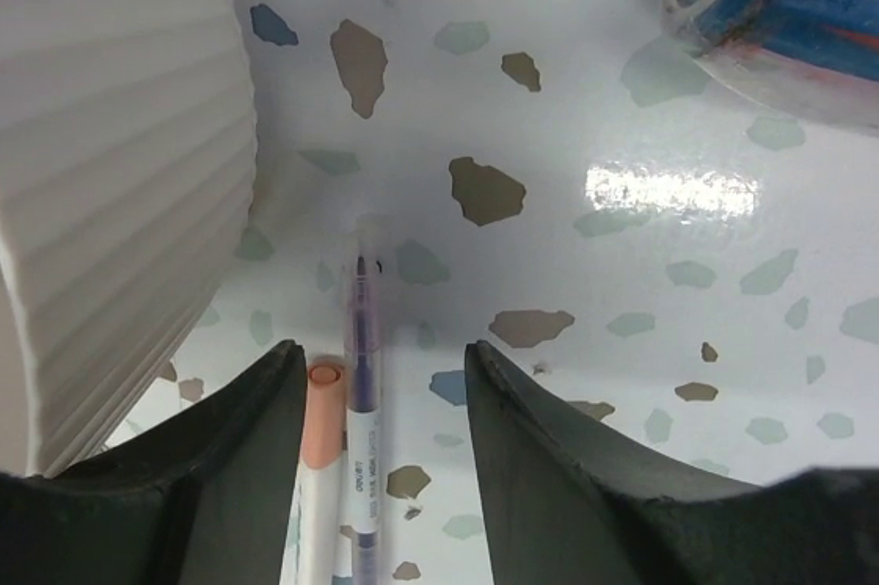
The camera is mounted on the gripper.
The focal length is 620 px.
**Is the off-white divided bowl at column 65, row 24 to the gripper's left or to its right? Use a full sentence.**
To reach the off-white divided bowl at column 65, row 24, the hand has to go left.

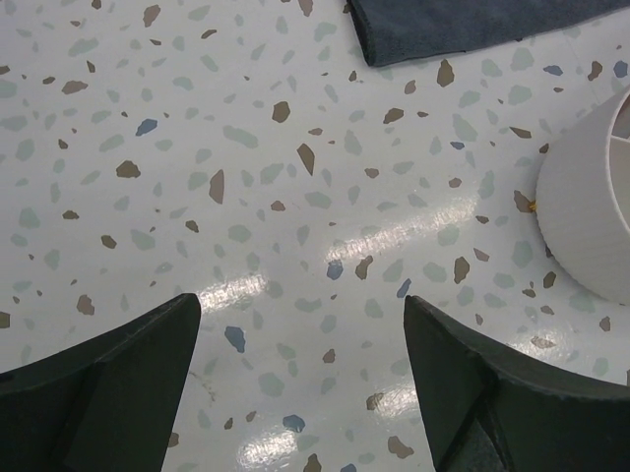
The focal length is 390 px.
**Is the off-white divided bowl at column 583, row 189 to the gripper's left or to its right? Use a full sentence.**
To reach the off-white divided bowl at column 583, row 189, the hand has to go right.

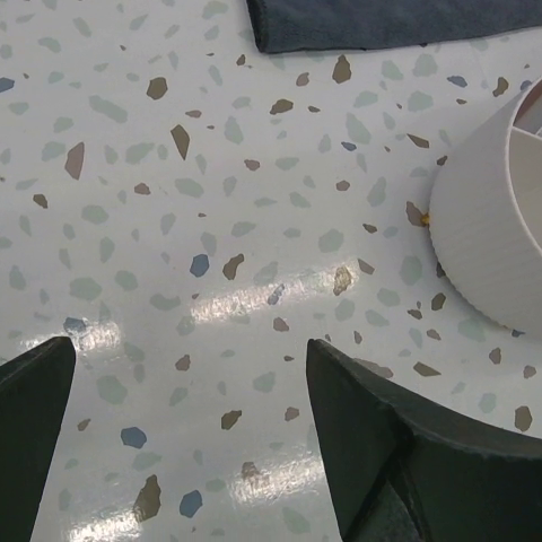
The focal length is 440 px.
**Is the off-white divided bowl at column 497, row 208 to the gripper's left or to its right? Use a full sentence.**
To reach the off-white divided bowl at column 497, row 208, the hand has to go right.

